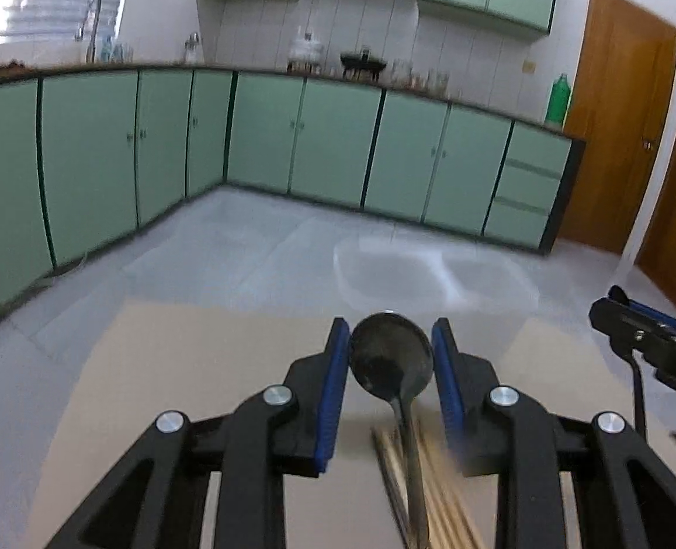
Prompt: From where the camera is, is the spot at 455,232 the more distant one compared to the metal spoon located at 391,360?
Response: Yes

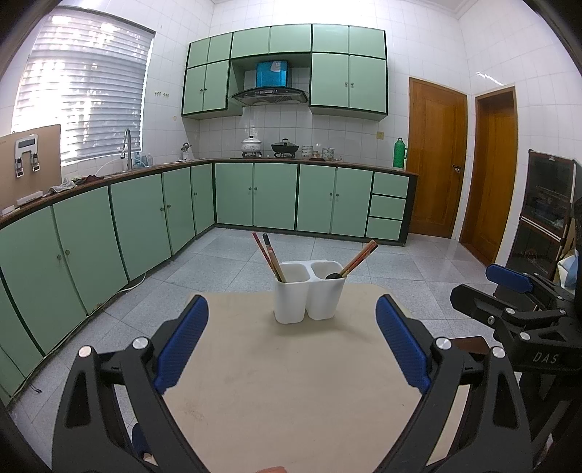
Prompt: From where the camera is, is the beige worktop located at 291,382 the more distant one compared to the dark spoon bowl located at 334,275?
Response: No

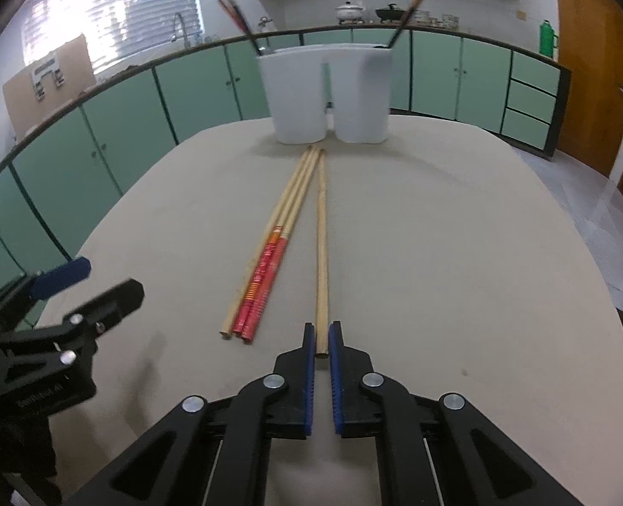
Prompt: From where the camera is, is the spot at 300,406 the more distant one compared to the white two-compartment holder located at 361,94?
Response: No

